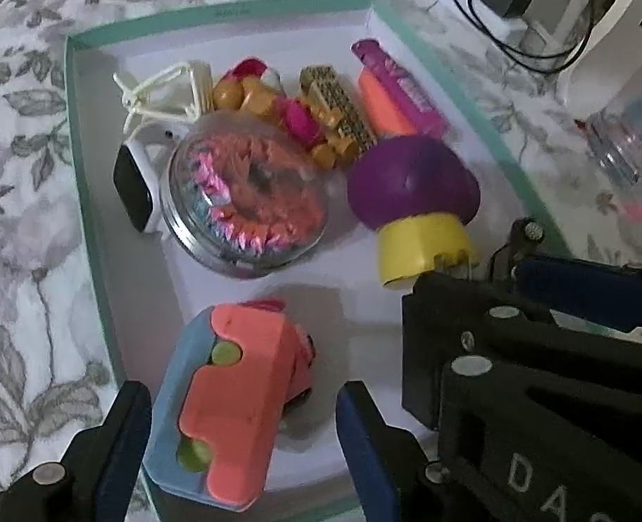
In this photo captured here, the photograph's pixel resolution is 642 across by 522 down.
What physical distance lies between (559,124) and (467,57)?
0.323 feet

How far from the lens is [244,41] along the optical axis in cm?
27.8

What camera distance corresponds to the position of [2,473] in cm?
13.3

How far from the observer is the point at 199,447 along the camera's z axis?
0.399 ft

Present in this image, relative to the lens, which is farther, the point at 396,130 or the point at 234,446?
the point at 396,130

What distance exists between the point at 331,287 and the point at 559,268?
10.6 centimetres

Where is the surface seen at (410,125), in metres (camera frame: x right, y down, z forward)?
(0.052, -0.076, 0.235)

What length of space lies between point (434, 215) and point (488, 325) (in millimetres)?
97

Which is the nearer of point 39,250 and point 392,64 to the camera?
point 39,250

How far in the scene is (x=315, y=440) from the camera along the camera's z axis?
0.564 ft

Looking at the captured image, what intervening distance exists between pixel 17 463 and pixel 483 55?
0.446 m

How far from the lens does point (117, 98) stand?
9.18 inches

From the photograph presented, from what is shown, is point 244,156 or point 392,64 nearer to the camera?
point 244,156

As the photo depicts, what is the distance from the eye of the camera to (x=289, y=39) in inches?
11.37

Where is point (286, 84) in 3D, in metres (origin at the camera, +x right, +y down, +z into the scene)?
(-0.019, -0.114, 0.264)

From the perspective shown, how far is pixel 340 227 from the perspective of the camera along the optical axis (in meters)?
0.221

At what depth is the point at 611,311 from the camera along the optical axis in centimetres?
11.6

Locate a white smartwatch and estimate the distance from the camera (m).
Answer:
(137,180), 0.176 m
